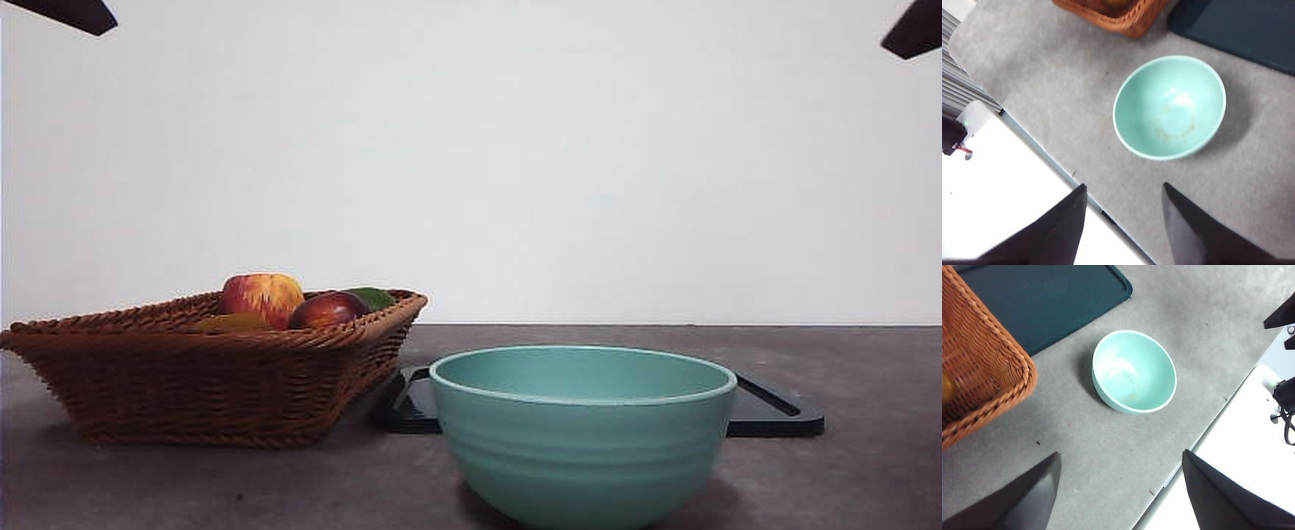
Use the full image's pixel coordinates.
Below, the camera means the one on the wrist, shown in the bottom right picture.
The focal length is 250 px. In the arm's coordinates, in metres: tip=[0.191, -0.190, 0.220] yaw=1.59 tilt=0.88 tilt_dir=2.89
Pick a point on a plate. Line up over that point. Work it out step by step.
Plate: at (1042, 303)
Where the gripper would land: (1070, 499)
Offset right in the picture ≈ -0.070 m
Offset up in the picture ≈ 0.264 m
Picture right, in the arm's axes = (cos(yaw), sin(yaw)) = (cos(1.59), sin(1.59)) = (-0.019, 1.000)
Picture up, in the arm's axes = (-sin(yaw), cos(yaw)) = (-1.000, -0.019)
Move = offset right · picture right + offset up · picture up = -0.070 · (-0.019, 1.000) + 0.264 · (-1.000, -0.019) = (-0.263, -0.075) m
Target = tip + move = (0.191, -0.190) + (-0.263, -0.075) = (-0.072, -0.265) m
Length of the move = √((-0.263)² + (-0.075)²) = 0.273 m
Already lined up (within 0.02 m)? 0.273 ≥ 0.02, so no
